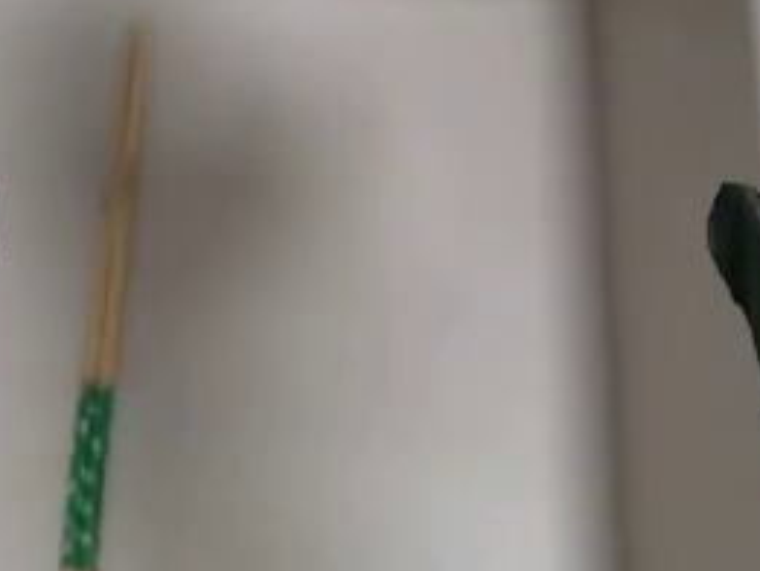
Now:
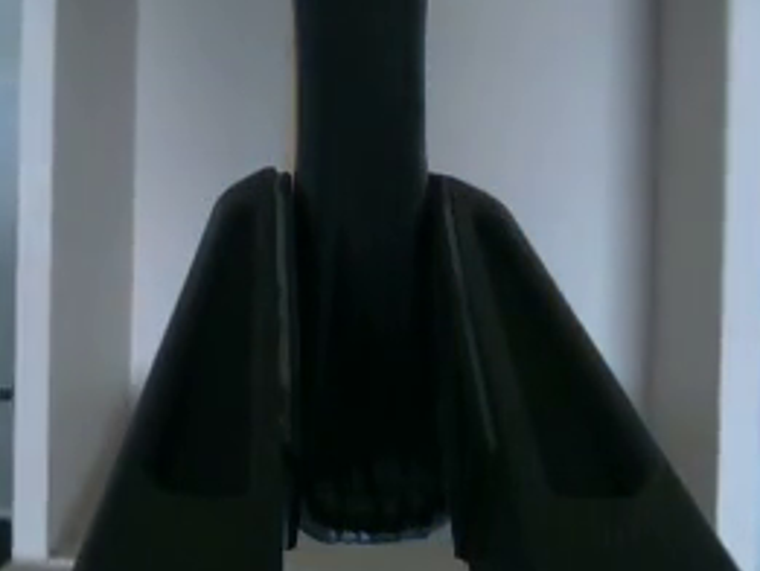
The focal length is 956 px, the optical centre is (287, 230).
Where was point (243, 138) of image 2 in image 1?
[19, 339]
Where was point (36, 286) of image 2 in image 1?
out of view
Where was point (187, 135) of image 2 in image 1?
out of view
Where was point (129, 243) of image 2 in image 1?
out of view
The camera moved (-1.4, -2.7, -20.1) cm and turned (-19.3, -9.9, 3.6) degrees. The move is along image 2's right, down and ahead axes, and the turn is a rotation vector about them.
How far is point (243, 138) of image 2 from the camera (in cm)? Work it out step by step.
In image 1: (19, 339)
Lens distortion: small
Corrected for the turn = (19, 339) rotated by (19.3, 9.9, -3.6) degrees = (186, 25)
Shift in y = 25 - 138 = -113 px
Pixels from centre = 25 - 230 = -205 px
Depth = (focal length * move down - pixels from centre * move ahead) / shift = (956 * (-2.7) - (-205) * (-20.1)) / (-113) = (-2581.2 - 4120.5) / (-113) = -6701.7 / (-113) = 59.3 cm
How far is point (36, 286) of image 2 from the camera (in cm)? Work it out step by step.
In image 1: out of view, so can't triangulate
Estimated depth ≈ 47.1 cm
